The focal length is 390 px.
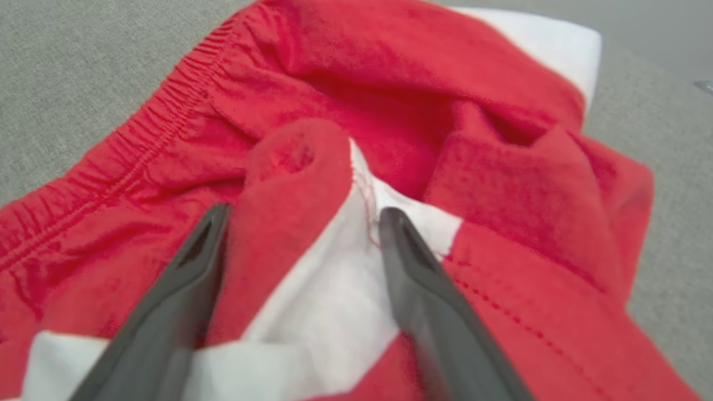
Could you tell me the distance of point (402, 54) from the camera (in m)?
0.124

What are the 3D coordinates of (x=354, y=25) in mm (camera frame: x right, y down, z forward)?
(-1, -58, 128)

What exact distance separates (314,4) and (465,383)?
0.121 m

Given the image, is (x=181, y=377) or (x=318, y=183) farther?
(x=318, y=183)

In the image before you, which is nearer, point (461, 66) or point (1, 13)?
point (461, 66)

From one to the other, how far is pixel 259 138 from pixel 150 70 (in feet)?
0.282

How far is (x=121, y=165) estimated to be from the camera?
5.03 inches

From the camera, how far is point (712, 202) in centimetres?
19.4

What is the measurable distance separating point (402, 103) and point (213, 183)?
0.071 meters

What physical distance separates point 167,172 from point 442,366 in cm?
10.7

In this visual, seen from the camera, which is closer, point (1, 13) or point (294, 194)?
point (294, 194)

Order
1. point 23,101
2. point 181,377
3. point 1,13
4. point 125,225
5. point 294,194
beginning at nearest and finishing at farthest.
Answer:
point 181,377
point 294,194
point 125,225
point 23,101
point 1,13

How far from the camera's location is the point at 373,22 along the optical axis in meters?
0.129

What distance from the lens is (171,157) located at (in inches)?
5.12

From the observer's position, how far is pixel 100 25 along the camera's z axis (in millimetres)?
185

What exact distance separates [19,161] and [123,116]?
4.4cm

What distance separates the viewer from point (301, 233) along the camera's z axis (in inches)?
3.72

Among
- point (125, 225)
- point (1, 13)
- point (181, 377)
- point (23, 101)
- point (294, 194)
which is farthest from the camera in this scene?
point (1, 13)

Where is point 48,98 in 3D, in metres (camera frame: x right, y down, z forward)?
(-0.136, -0.045, 0.155)

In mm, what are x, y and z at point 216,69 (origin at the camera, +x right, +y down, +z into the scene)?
(-51, -48, 135)

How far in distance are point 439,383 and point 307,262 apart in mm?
37

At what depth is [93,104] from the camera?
6.18 inches

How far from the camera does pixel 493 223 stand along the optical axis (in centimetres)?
10.9
